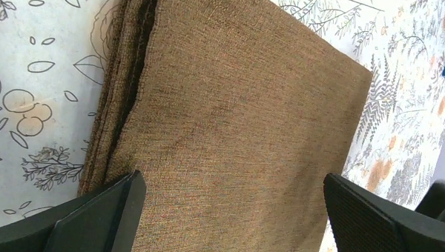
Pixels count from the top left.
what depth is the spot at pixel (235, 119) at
19.1 centimetres.
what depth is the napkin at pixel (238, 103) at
18.9 centimetres.
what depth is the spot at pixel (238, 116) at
19.3 centimetres.
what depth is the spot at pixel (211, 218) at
19.9 centimetres.
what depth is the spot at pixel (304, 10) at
21.5 centimetres.
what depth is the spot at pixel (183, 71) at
15.6 centimetres.
